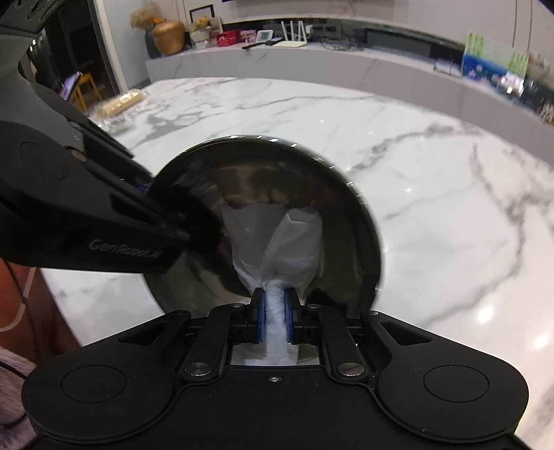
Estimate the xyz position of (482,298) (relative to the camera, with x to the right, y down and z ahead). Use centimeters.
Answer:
(18.0, 5.7, 16.7)

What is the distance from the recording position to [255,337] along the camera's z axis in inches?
3.99

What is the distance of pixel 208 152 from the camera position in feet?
0.329

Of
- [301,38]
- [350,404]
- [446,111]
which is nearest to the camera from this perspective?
[350,404]

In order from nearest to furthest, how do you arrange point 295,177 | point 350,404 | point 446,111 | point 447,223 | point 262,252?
1. point 350,404
2. point 295,177
3. point 262,252
4. point 447,223
5. point 446,111

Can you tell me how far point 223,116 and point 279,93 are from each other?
0.434 ft

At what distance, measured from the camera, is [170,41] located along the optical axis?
5.710ft

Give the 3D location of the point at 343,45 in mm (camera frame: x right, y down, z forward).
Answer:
(435, -1188, 1288)

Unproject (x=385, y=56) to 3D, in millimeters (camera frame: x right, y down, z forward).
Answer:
(620, -991, 1116)

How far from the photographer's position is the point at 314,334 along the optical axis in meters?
0.095

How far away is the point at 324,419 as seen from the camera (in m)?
0.041

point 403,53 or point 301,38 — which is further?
point 301,38

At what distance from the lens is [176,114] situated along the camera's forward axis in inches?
18.23

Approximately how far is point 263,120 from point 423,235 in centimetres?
29.5

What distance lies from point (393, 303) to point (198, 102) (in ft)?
1.707

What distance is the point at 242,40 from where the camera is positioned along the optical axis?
5.338 feet

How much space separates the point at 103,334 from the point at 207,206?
16.5 centimetres

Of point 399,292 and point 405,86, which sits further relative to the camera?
point 405,86

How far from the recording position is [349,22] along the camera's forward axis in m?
1.187

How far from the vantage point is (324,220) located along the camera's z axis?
115 mm

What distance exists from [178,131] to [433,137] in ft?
1.383

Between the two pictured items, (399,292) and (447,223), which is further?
(447,223)

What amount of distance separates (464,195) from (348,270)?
241 millimetres
